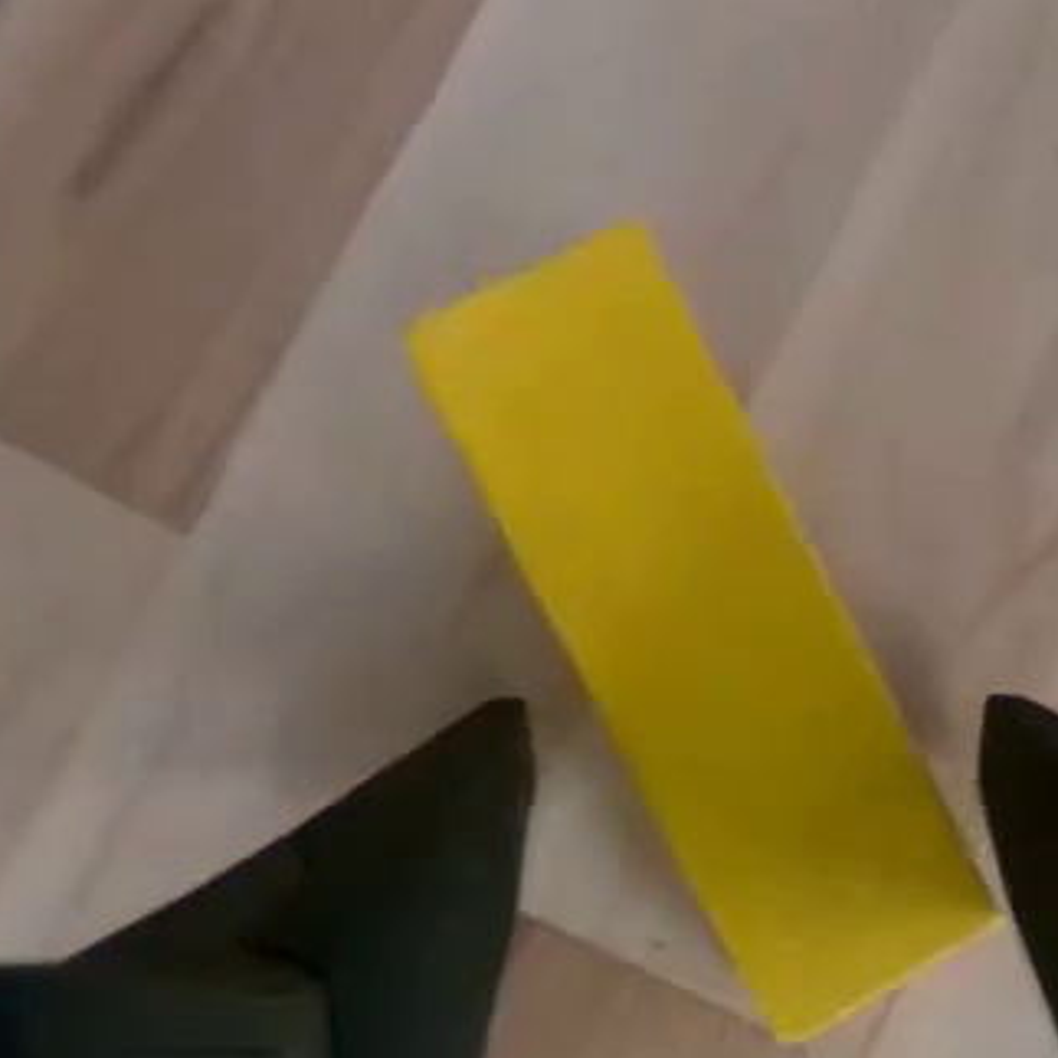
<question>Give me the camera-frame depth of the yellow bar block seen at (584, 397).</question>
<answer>9.4 cm</answer>
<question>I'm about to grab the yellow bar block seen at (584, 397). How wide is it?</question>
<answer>2.3 cm</answer>
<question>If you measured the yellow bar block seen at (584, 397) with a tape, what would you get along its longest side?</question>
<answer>7.3 cm</answer>
